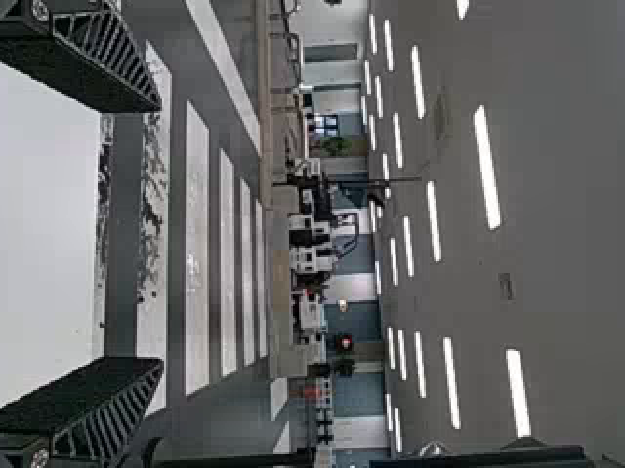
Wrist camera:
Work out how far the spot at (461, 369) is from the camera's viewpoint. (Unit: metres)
5.65
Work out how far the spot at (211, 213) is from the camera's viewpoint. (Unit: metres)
3.85
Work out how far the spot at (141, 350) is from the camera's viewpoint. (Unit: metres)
2.35
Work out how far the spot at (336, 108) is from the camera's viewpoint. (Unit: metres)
13.20
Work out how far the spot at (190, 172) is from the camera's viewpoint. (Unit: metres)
3.34
